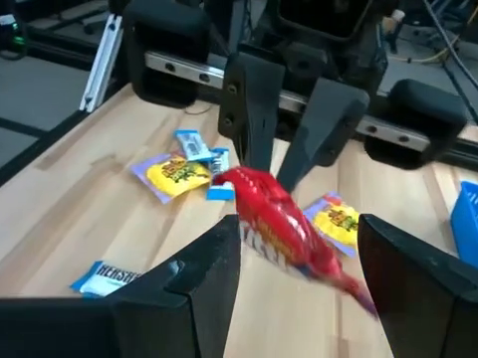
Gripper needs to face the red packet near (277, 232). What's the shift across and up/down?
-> Left 0.4 inches; up 0.1 inches.
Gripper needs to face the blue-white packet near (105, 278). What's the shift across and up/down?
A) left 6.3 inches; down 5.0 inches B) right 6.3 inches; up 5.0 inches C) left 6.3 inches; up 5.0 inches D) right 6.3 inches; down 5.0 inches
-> A)
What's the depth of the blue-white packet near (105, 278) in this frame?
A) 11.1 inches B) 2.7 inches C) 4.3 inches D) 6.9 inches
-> A)
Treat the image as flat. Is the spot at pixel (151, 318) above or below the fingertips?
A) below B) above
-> A)
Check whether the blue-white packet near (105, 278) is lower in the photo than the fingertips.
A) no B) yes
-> B)
